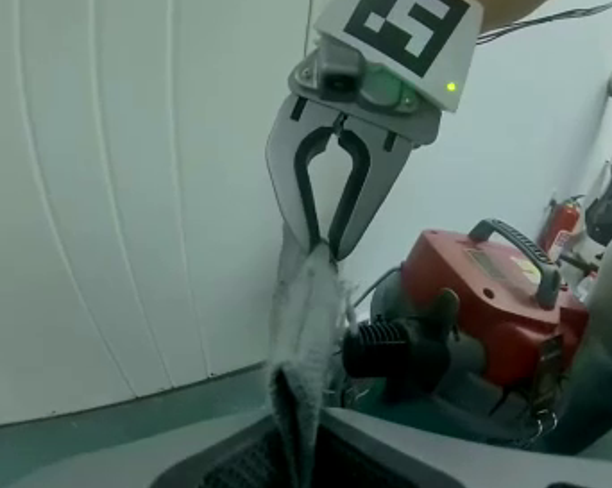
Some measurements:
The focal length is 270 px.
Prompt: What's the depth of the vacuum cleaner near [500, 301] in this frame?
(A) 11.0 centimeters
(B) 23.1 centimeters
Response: B

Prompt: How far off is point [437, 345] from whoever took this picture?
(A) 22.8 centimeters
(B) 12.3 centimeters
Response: A

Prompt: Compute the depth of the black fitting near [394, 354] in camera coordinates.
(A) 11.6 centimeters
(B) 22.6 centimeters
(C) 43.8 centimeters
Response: B

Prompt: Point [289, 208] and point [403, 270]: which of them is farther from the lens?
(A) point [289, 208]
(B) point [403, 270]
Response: B

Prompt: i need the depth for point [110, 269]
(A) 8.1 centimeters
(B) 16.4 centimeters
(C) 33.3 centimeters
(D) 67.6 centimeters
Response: C

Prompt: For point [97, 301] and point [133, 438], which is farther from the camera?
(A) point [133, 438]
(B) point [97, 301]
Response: A

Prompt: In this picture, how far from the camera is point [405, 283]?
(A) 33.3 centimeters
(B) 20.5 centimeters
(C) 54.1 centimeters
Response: A

